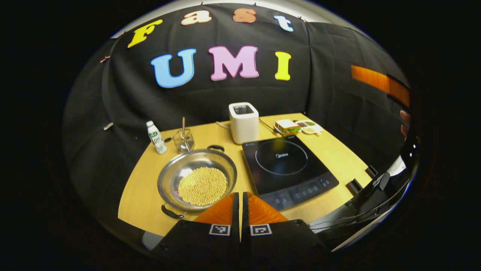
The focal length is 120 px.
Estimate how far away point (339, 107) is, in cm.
85.3
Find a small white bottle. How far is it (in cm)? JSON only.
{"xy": [154, 134], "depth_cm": 51.2}
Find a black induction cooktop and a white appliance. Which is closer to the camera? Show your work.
Black induction cooktop: at (291, 177), depth ≈ 32.8 cm
White appliance: at (241, 119), depth ≈ 51.8 cm
Comparison: 32.8 < 51.8
Answer: black induction cooktop
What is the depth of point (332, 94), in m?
0.84
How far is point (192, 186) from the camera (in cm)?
37.9
